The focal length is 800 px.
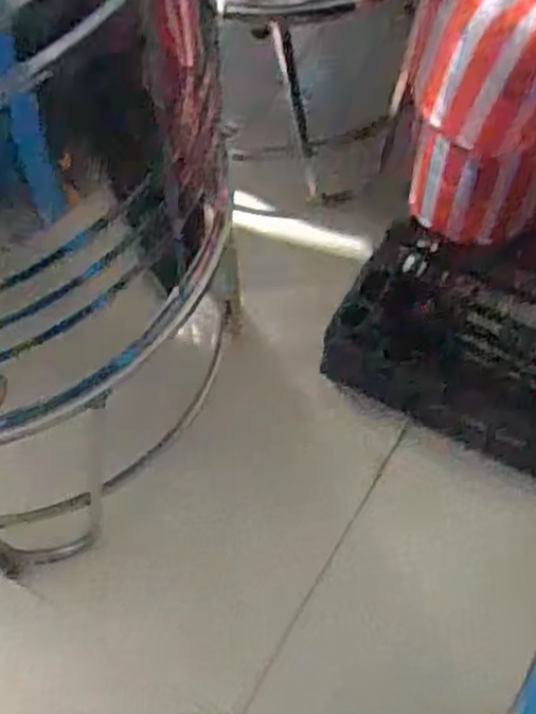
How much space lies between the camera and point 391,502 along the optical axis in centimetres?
141.1

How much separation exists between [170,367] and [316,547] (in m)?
0.419

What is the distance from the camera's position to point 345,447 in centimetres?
144.7

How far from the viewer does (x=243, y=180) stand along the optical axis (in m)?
1.527

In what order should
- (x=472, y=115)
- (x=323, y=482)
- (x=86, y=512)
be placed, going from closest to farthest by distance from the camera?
1. (x=86, y=512)
2. (x=472, y=115)
3. (x=323, y=482)

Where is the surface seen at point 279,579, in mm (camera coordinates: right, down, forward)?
(21, 406, 1423)

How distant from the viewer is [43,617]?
1.452 meters

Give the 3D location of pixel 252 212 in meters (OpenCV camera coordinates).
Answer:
(-0.031, -0.268, 1.563)

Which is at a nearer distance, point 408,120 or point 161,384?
point 161,384

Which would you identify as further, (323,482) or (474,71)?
(323,482)

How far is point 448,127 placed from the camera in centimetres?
133.6

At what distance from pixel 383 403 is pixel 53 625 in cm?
74.4

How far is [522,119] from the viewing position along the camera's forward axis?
50.80 inches

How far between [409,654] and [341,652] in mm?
117

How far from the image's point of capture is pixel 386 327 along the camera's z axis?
1465 mm

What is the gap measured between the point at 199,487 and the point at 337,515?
259mm

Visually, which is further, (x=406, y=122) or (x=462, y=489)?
(x=406, y=122)

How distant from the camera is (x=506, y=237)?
1431 mm

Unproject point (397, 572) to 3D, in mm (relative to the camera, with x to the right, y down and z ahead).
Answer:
(227, 378, 1381)

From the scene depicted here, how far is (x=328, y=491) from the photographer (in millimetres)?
1439

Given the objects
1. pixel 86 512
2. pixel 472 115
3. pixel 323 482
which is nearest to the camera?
pixel 86 512

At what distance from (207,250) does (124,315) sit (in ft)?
0.544

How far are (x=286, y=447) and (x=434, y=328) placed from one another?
336mm
